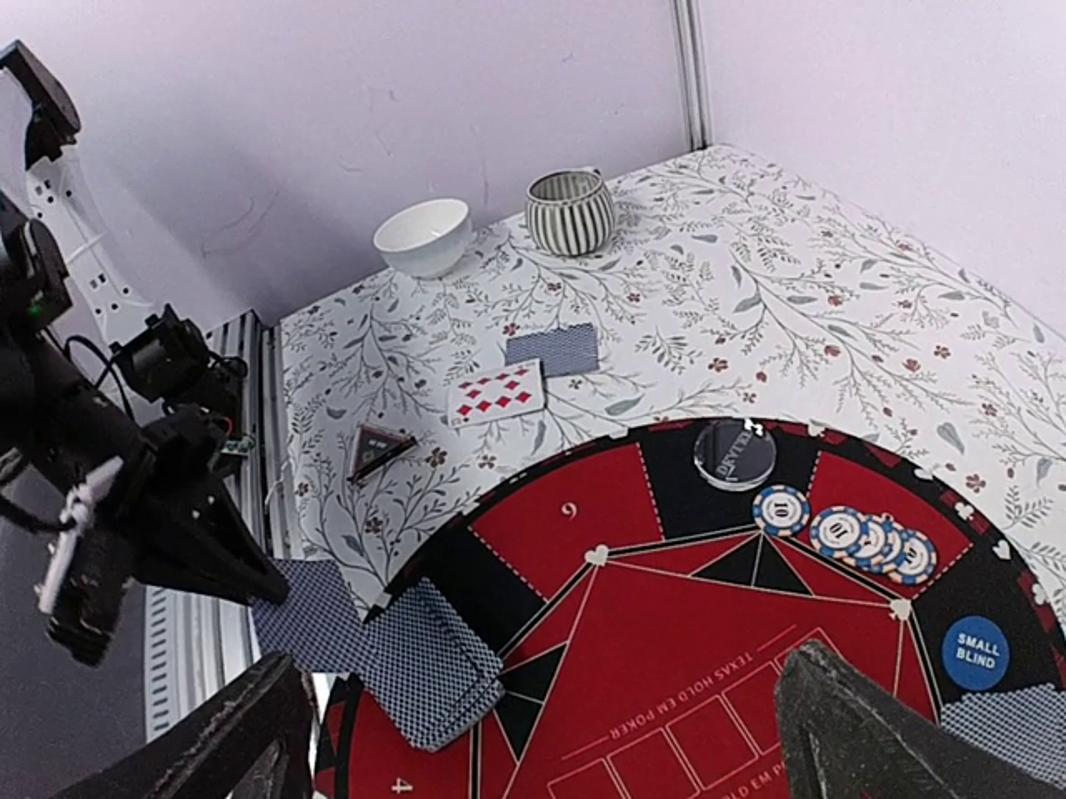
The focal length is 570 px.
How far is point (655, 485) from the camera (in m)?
0.395
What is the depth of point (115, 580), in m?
0.164
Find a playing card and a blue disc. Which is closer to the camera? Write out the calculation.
Playing card: at (493, 395), depth ≈ 49.4 cm
Blue disc: at (975, 650), depth ≈ 24.6 cm
Depths: 24.6 < 49.4
Answer: blue disc
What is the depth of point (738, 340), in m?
0.482
